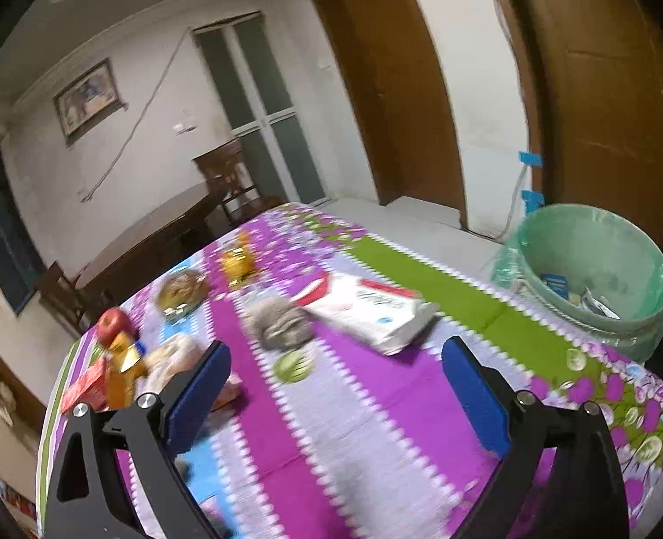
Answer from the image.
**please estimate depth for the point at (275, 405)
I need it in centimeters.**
The camera is 20.1 cm from the point at (275, 405).

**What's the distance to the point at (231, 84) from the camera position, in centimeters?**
183.3 cm from the camera.

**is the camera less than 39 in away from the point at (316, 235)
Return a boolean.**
true

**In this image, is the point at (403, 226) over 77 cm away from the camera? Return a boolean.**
true

